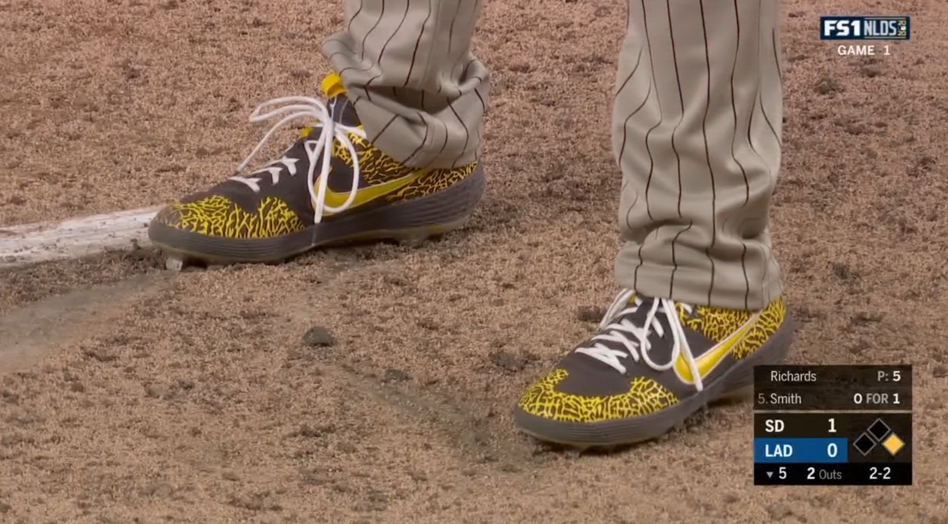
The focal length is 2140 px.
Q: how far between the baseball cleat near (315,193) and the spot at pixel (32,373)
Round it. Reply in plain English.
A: About 1 ft, straight-line.
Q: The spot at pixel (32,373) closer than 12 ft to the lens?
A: yes
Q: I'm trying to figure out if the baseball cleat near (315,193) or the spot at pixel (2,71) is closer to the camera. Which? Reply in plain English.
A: The baseball cleat near (315,193), it seems.
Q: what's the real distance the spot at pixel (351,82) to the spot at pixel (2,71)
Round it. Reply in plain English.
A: My estimate is 2 ft.
